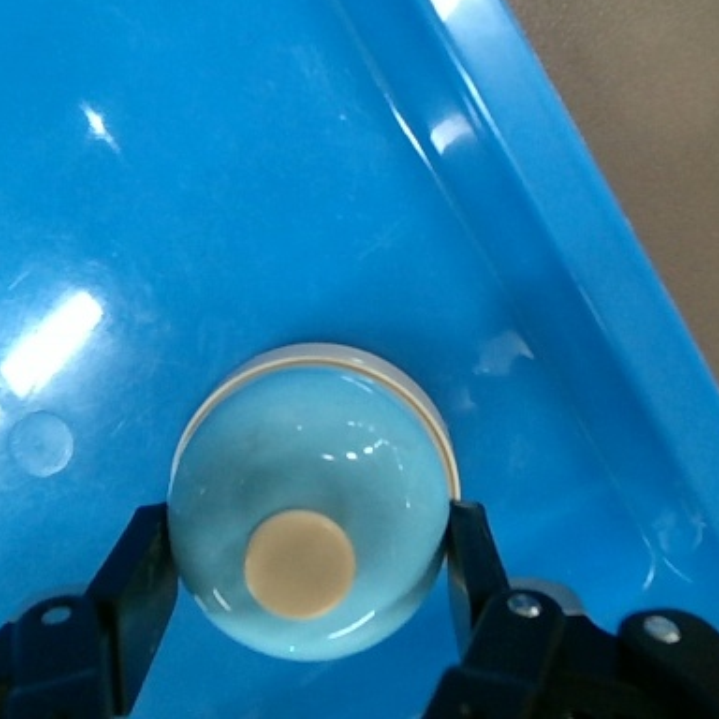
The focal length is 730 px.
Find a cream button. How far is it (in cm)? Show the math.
Location: (300, 558)
Edge pixels: (244, 564), (354, 564)
Apparent size = 354 − 244 = 110 px
Real size ≈ 1.9 cm
Distance = focal length × real size ÷ apparent size = 730 × 1.9 ÷ 110 = 12.6 cm
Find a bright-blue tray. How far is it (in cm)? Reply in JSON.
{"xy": [188, 90], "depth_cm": 16.3}
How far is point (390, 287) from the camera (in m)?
0.169
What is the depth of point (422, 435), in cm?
14.1
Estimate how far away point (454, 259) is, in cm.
16.7
